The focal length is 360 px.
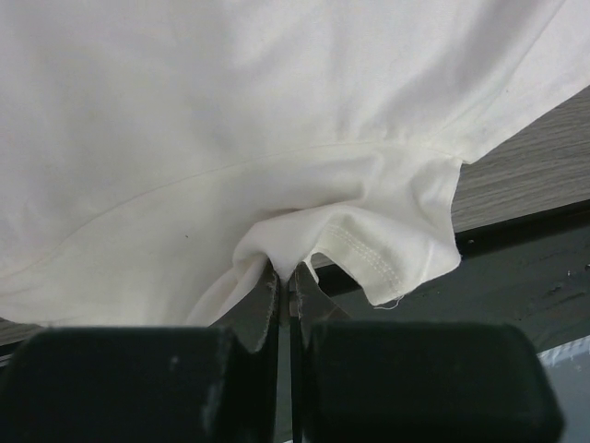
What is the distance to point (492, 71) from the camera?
158mm

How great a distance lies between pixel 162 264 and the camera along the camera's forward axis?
0.161 m

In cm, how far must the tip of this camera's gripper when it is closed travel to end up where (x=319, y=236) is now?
2.1

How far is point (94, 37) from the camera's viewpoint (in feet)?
0.389

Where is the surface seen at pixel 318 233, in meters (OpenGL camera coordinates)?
(0.010, -0.005, -0.159)

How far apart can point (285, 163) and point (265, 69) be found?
39 millimetres

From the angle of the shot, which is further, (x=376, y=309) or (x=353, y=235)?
(x=376, y=309)

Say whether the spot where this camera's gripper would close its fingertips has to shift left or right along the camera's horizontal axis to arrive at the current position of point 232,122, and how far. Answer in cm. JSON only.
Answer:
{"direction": "left", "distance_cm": 2.2}

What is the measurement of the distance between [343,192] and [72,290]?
12.4cm

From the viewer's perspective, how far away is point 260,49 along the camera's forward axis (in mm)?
133

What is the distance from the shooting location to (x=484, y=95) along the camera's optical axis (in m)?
0.163

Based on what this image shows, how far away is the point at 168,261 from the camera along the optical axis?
6.36 inches

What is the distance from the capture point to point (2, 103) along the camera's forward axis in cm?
11.9

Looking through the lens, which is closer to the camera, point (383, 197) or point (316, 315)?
point (316, 315)

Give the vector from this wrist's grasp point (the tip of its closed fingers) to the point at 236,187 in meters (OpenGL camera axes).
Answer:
(-0.022, 0.034, -0.006)

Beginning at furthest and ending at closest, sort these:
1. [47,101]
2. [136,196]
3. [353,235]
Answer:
[353,235] → [136,196] → [47,101]

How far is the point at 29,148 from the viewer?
127mm

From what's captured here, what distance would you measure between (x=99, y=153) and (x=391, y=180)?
125 mm

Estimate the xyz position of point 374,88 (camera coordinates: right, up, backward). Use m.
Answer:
(0.033, 0.057, -0.151)

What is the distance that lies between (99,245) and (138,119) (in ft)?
0.182

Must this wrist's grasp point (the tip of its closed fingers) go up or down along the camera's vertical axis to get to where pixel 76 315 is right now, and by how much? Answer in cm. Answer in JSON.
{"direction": "down", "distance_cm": 2.2}

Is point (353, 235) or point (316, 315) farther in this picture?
point (353, 235)

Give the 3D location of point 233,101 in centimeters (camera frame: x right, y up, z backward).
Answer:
(-2.4, 4.7, -13.9)

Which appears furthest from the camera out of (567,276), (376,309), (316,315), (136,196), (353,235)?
(567,276)

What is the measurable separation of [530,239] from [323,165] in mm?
149

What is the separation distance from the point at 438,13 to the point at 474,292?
159 millimetres

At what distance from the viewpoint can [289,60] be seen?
0.138m
